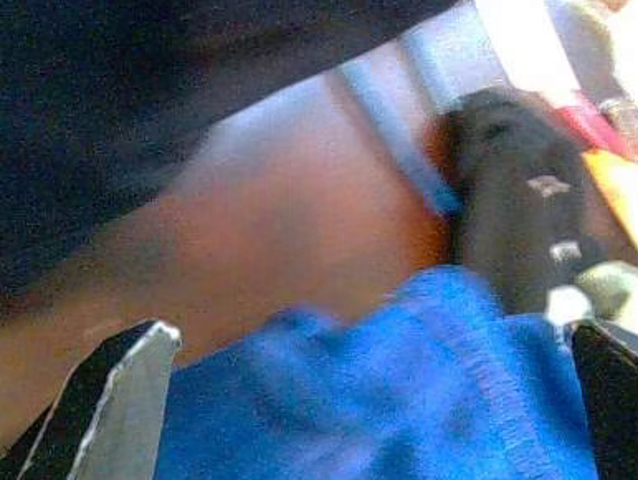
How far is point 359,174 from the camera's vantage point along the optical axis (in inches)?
11.85

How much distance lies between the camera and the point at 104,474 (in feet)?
0.256

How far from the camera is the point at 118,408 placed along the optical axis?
3.28 inches

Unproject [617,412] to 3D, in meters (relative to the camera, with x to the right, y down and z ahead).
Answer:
(0.042, 0.024, 0.094)

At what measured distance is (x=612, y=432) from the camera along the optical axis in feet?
0.310

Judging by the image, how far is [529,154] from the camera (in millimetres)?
414

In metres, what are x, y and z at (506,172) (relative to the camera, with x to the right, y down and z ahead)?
(0.103, -0.037, 0.369)

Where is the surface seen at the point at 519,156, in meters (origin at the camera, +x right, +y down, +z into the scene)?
(0.119, -0.050, 0.400)

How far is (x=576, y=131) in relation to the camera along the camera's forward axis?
1.837 feet

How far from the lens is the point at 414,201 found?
1.071 ft

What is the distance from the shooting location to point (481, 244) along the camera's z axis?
318 mm

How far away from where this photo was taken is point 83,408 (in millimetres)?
79
